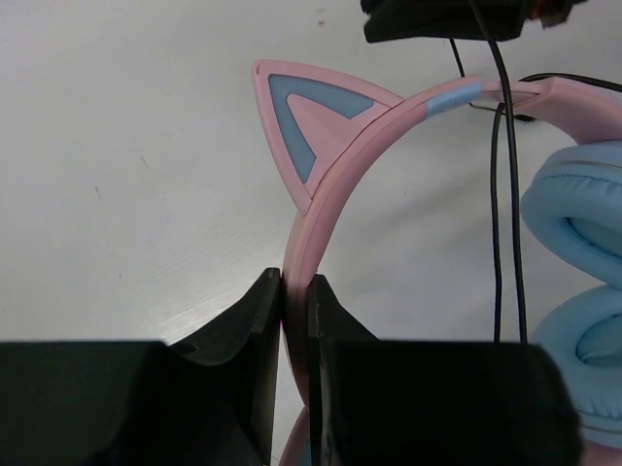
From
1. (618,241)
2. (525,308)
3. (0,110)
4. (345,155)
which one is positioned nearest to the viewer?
(345,155)

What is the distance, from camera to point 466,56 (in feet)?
1.443

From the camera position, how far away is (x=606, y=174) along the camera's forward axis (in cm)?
14.5

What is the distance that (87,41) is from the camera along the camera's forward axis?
467mm

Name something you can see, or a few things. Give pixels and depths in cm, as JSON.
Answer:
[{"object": "cat ear", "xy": [302, 121], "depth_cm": 13.0}]

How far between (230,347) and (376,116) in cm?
9.1

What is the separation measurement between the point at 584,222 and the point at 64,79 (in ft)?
1.798

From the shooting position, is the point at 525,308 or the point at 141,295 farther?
the point at 141,295

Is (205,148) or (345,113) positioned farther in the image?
(205,148)

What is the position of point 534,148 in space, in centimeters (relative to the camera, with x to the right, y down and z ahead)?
(25.0, -9.9, 42.3)

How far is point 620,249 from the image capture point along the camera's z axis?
0.520 feet

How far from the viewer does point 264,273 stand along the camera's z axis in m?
0.142

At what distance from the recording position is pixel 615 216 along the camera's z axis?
0.470 ft

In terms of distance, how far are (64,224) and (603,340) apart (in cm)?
49.8

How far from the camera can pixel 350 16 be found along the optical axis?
17.90 inches

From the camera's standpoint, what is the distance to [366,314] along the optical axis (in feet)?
1.346

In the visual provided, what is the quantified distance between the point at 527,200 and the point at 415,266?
0.248 m

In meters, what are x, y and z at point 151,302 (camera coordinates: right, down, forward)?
(-0.178, 0.073, 0.422)
